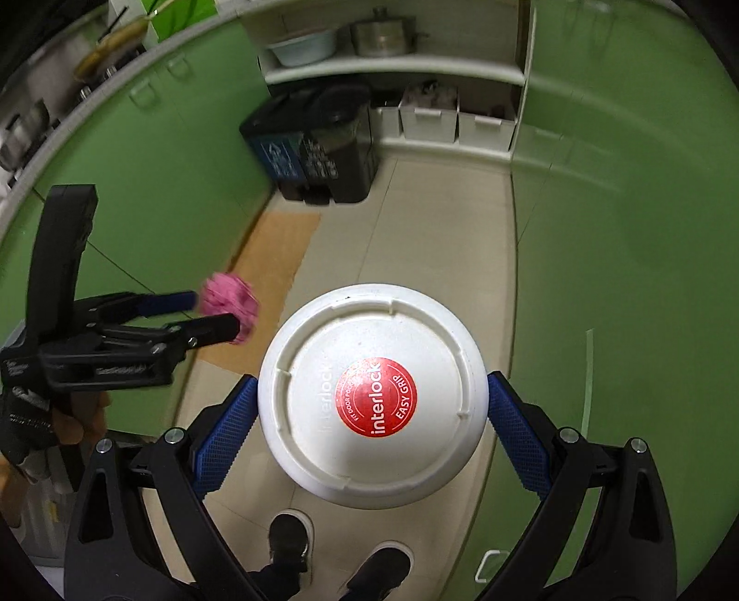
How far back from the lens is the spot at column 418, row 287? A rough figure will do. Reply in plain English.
Along the camera's viewing axis, the spot at column 418, row 287 is 799 mm out.
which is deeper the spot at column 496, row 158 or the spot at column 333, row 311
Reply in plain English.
In this photo, of the spot at column 496, row 158 and the spot at column 333, row 311, the more distant one is the spot at column 496, row 158.
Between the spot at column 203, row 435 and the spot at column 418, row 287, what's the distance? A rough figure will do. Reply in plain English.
From the spot at column 203, row 435 to the spot at column 418, row 287 it is 758 mm.
